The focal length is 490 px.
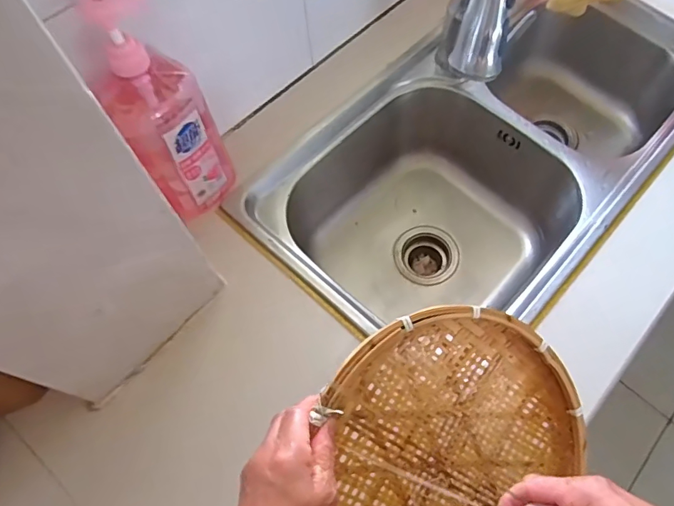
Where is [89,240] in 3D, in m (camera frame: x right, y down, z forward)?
(-0.190, -0.008, 0.406)

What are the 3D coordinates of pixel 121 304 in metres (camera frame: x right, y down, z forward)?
(-0.203, 0.051, 0.488)

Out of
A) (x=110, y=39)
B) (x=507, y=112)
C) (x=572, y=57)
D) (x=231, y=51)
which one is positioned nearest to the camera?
(x=110, y=39)

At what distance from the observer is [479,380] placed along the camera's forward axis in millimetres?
471

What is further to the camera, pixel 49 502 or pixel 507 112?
pixel 507 112

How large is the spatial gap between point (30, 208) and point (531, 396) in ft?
1.52

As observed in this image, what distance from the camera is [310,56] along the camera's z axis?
75.6 centimetres

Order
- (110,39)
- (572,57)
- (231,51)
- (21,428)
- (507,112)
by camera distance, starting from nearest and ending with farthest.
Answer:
(110,39) < (21,428) < (231,51) < (507,112) < (572,57)

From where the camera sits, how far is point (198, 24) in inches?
23.81

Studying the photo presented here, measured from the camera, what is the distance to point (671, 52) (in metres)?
0.79

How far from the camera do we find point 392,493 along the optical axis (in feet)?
1.42

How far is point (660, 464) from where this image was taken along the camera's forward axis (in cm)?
116.3

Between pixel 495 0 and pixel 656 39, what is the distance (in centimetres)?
58.1

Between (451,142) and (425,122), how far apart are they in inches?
2.35

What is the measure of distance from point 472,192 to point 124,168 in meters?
0.61

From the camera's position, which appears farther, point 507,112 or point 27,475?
point 507,112

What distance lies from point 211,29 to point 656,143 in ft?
2.08

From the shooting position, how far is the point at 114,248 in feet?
1.42

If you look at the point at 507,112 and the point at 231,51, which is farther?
the point at 507,112

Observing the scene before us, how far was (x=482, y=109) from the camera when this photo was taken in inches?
30.10

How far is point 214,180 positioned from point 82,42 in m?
0.19

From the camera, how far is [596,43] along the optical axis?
82.5cm

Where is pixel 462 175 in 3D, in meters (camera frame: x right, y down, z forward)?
(0.223, -0.134, 0.851)
